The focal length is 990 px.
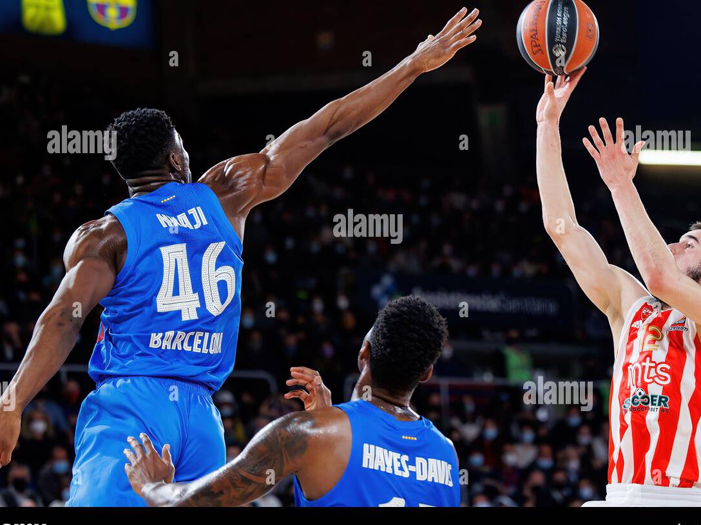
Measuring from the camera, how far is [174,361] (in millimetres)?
3545

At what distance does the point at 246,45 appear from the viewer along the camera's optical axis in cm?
2005

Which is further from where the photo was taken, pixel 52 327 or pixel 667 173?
pixel 667 173

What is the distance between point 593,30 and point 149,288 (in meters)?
2.86

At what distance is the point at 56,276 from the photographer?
38.3 ft

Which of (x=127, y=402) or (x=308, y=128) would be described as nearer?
(x=127, y=402)

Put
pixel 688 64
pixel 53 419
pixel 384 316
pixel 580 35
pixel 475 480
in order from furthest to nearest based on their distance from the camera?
pixel 688 64, pixel 475 480, pixel 53 419, pixel 580 35, pixel 384 316

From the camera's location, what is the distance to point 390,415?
296 cm

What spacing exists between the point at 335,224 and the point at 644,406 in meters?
11.6

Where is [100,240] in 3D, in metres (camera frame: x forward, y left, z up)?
(3.50, 0.88, 0.08)

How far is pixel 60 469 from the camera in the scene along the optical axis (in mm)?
8532

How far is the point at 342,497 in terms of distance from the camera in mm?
2804

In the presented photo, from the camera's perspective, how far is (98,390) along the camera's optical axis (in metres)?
3.48

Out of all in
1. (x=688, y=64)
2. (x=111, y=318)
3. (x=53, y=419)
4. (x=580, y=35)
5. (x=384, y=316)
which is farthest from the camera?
(x=688, y=64)

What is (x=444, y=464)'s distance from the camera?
9.89 ft

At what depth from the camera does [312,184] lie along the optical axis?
55.5ft

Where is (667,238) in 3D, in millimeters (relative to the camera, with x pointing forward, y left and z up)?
(16222, -5195, 396)

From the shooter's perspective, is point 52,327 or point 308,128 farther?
point 308,128

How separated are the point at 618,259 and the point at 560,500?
21.1 feet

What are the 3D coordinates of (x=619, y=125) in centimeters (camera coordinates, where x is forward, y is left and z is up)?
(393, -107, 55)

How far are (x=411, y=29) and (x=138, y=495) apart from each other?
701 inches
